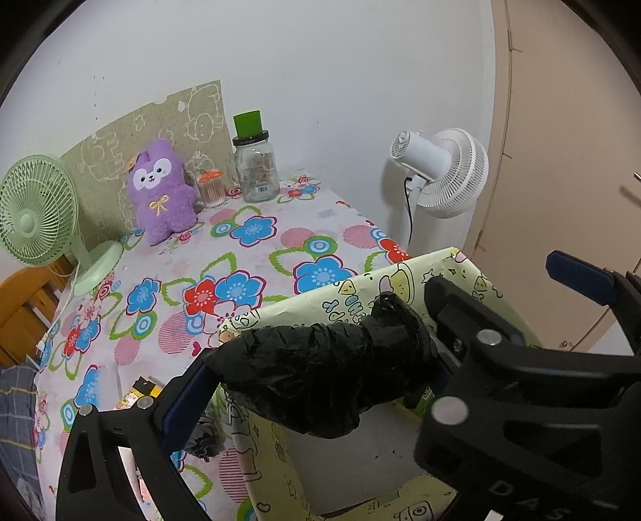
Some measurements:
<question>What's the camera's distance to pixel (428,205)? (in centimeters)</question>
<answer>63.7cm</answer>
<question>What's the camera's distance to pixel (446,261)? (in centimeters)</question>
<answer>18.9cm</answer>
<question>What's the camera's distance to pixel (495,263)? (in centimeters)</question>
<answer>105.6cm</answer>
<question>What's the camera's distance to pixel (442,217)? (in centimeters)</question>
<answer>64.9cm</answer>
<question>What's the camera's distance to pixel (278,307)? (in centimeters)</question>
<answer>15.8cm</answer>
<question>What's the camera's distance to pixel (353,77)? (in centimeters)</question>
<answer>49.3cm</answer>
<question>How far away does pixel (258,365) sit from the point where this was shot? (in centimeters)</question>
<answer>8.3cm</answer>
